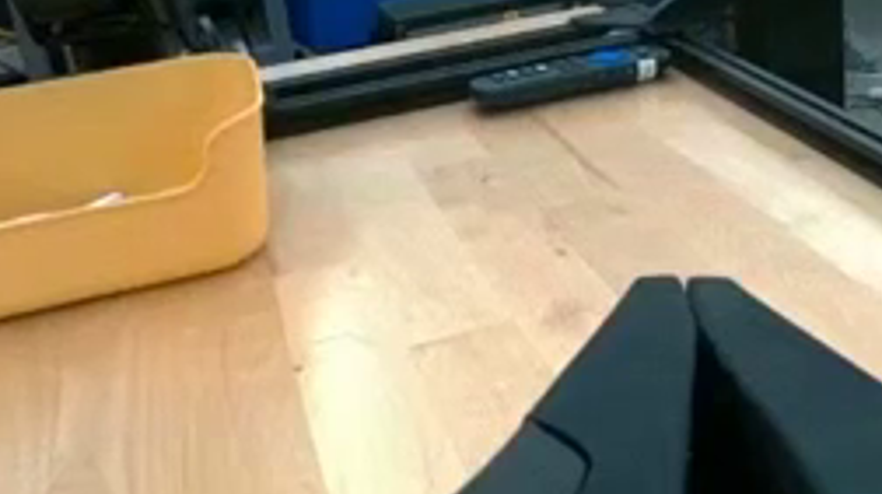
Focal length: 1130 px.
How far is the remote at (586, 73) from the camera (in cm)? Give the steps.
Real span ≈ 13.4 cm
Edge pixels: (474, 96), (667, 57)
Span in pixels = √((667 − 474)² + (96 − 57)²) = 197 px
Distance = focal length × real span / span in pixels = 1130 × 13.4 / 197 = 76.9 cm
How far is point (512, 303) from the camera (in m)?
0.501
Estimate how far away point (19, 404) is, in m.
0.459
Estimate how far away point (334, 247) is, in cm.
57.5
